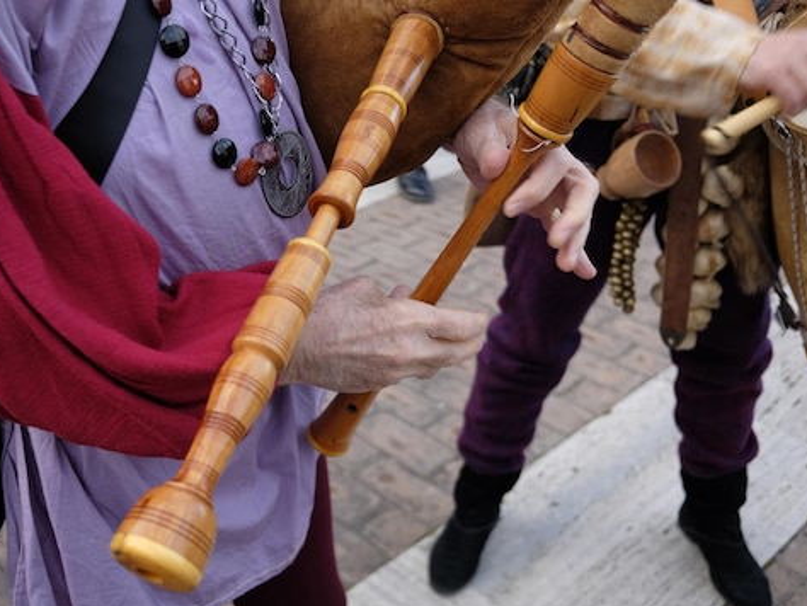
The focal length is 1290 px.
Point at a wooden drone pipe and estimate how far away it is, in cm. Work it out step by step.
Pixel: (274, 324)
Edges: (147, 579), (428, 17)
Size in pixels = √((428 − 147)² + (579 − 17)²) = 628 px
Physical size ≈ 46.5 cm
Depth = focal length × physical size / size in pixels = 1290 × 46.5 / 628 = 95.5 cm
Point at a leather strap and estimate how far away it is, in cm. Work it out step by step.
Pixel: (681, 234)
Edges: (671, 348), (692, 118)
Size in pixels = √((692 − 671)² + (348 − 118)²) = 231 px
Physical size ≈ 28.7 cm
Depth = focal length × physical size / size in pixels = 1290 × 28.7 / 231 = 160.3 cm
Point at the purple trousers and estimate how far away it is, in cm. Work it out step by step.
Pixel: (557, 339)
Edges: (492, 322), (758, 387)
Size in pixels = √((758 − 492)² + (387 − 322)²) = 274 px
Physical size ≈ 37.6 cm
Depth = focal length × physical size / size in pixels = 1290 × 37.6 / 274 = 177.0 cm
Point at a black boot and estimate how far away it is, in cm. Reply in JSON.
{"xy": [724, 538], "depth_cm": 188.5}
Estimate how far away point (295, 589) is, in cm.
135.8
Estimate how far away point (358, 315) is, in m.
1.068
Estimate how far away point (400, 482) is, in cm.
216.5
